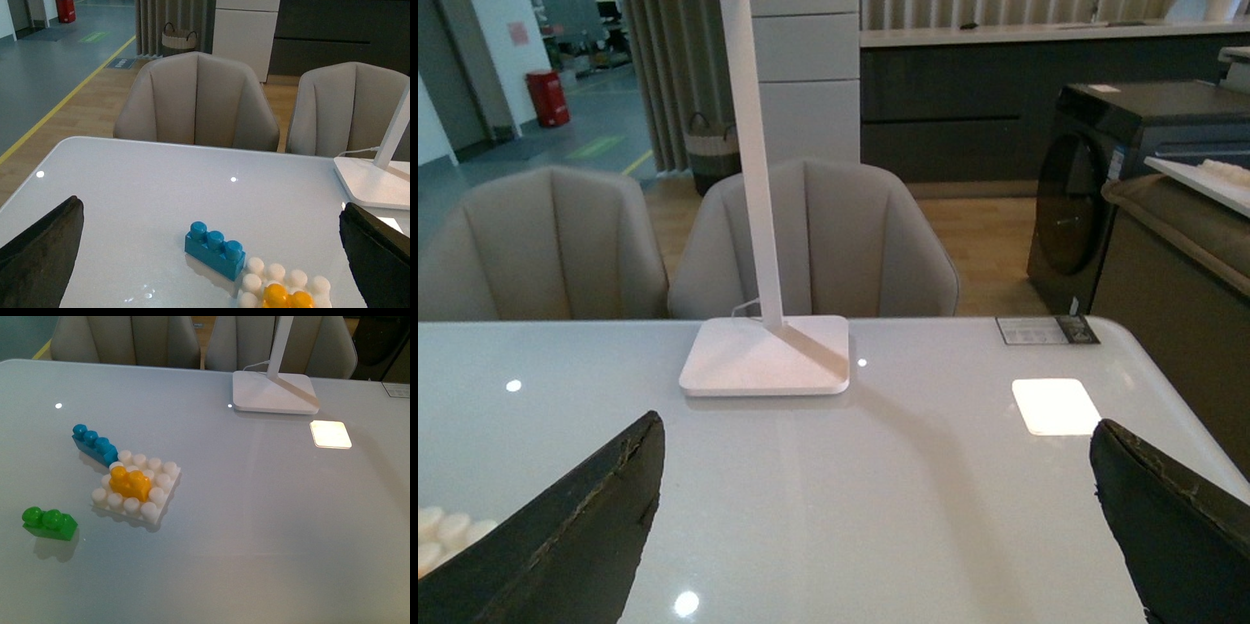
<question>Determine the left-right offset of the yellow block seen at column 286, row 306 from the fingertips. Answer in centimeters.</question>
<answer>12.4 to the right</answer>
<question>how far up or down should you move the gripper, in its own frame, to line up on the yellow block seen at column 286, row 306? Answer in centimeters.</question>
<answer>30.2 down</answer>
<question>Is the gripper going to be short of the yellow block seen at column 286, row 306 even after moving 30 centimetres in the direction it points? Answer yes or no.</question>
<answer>no</answer>
